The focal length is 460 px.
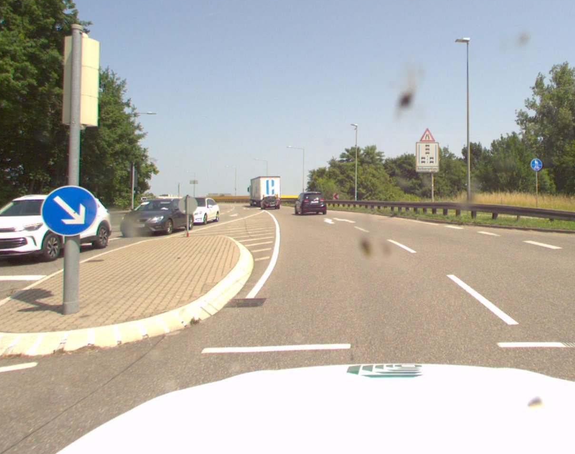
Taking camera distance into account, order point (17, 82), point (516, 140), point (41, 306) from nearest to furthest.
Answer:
point (41, 306) < point (17, 82) < point (516, 140)

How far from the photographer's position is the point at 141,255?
11618mm

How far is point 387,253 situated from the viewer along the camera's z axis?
10.6 meters

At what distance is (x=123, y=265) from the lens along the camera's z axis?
10.2 m

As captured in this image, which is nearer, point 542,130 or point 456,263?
point 456,263

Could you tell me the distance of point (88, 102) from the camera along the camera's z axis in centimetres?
2652

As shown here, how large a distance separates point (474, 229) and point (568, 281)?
337 inches

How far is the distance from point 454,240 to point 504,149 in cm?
5882

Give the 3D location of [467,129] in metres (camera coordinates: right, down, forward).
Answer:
(8.44, -4.45, 20.10)

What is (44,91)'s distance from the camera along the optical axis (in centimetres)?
2435

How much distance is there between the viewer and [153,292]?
7.01m

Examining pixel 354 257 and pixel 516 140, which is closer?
pixel 354 257

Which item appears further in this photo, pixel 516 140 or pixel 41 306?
pixel 516 140

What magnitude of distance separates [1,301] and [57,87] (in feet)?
69.2

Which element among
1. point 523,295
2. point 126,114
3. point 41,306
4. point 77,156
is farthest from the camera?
point 126,114

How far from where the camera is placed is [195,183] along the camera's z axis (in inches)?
2316

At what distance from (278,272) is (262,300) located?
7.38 feet

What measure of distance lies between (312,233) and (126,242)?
6184mm

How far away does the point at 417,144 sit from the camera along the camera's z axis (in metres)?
24.0

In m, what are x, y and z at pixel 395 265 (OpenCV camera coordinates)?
(2.17, 0.74, 8.96)

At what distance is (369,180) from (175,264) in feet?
161

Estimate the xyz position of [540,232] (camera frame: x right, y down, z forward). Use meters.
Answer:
(7.66, 0.20, 12.84)

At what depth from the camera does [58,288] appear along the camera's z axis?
26.3ft
